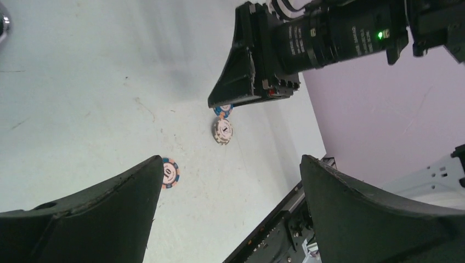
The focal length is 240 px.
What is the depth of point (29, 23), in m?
0.236
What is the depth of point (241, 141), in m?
0.458
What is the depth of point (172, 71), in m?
0.363
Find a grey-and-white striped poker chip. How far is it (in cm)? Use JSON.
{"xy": [223, 131], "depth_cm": 40.9}
